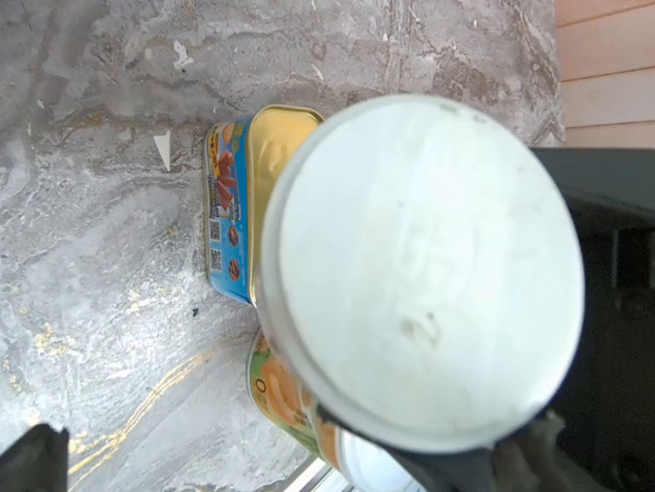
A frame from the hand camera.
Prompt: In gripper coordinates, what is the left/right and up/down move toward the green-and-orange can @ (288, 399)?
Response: 0.9 centimeters to the right / 11.6 centimeters down.

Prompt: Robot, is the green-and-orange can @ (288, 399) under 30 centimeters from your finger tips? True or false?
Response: True.

